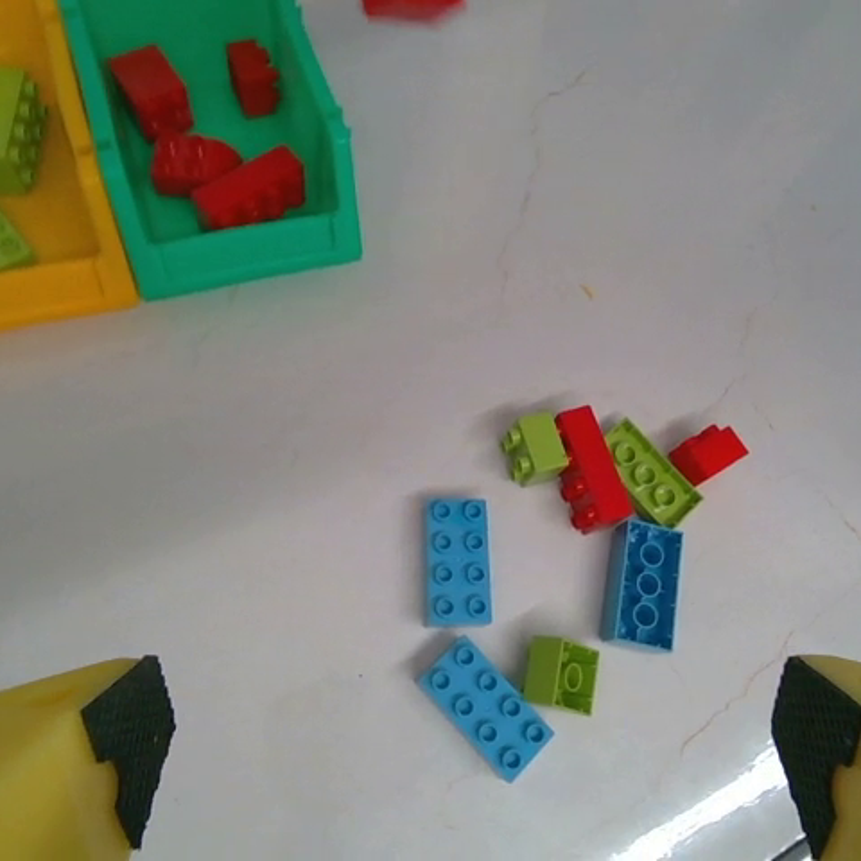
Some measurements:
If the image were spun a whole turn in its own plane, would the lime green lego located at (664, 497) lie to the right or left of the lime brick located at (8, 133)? right
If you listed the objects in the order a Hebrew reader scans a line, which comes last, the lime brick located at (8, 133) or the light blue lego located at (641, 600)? the lime brick
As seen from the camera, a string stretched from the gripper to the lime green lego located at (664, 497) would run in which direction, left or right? right
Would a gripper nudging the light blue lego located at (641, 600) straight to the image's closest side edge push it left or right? right
